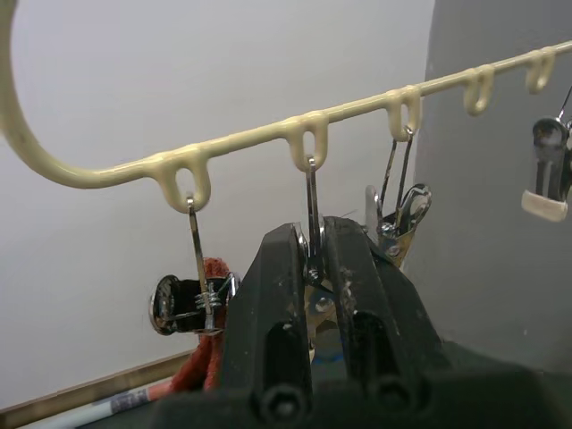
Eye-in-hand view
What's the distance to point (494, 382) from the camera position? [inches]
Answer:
1.8 inches
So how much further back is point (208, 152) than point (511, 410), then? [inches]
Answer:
1.9 inches
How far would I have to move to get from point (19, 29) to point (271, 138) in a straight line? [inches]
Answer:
28.8 inches
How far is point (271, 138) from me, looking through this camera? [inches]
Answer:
3.5 inches
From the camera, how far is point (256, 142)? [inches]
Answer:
3.5 inches
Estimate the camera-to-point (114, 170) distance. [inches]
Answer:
3.3 inches
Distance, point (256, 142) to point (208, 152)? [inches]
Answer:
0.5 inches
